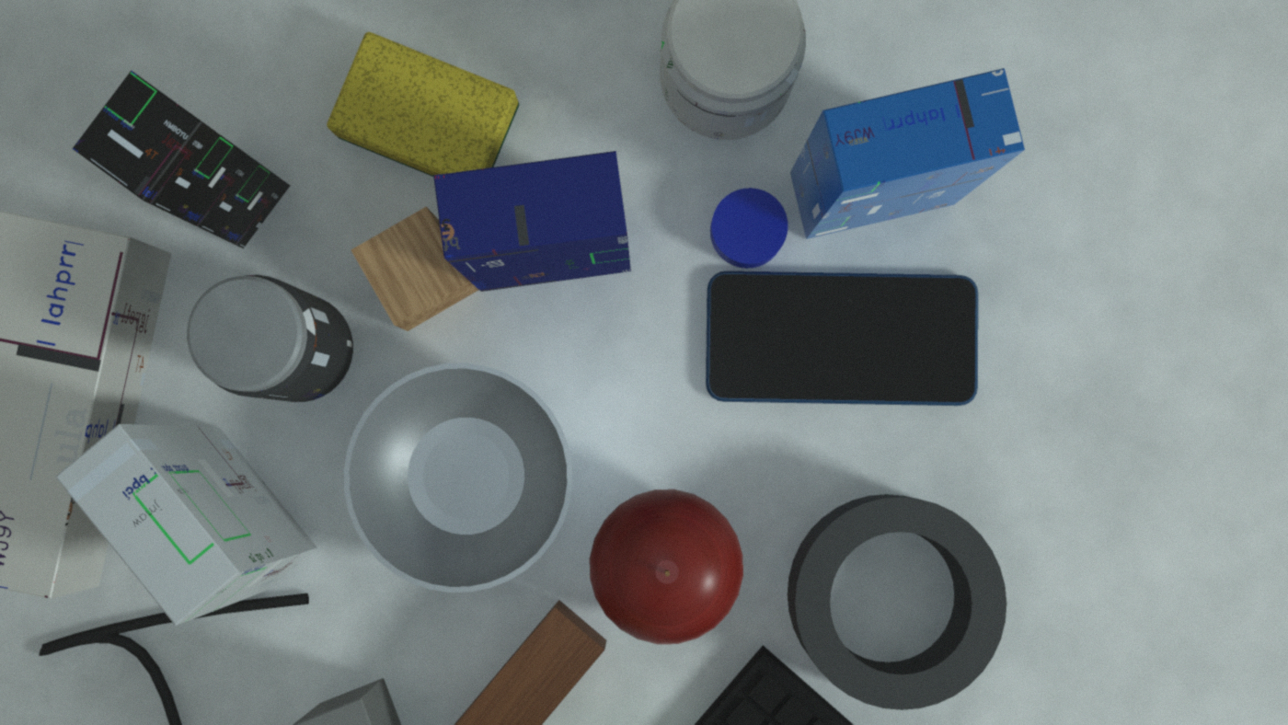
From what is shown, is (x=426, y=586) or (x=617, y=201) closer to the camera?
(x=617, y=201)

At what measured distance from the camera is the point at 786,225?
0.86 m

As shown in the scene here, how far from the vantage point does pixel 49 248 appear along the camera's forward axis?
810 millimetres

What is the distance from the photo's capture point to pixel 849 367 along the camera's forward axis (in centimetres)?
86.9

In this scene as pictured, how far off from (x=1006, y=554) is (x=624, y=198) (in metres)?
0.30

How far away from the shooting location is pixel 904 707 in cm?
82.0

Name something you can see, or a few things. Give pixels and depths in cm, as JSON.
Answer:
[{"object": "sponge", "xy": [421, 109], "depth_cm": 85.5}]

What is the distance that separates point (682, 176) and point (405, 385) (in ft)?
0.65

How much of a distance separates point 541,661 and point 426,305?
0.663 ft

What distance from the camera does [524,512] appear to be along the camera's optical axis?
864 millimetres

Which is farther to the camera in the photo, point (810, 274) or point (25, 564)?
point (810, 274)

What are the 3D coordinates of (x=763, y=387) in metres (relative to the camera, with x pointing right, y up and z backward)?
(0.067, -0.014, -0.869)

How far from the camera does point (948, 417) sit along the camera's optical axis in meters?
0.88

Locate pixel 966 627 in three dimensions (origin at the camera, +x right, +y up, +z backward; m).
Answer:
(0.173, -0.142, -0.826)

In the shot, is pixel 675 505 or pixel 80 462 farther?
pixel 675 505

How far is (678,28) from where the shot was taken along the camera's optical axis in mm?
786

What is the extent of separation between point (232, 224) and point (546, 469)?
21.8cm

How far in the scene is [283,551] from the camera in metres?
0.80
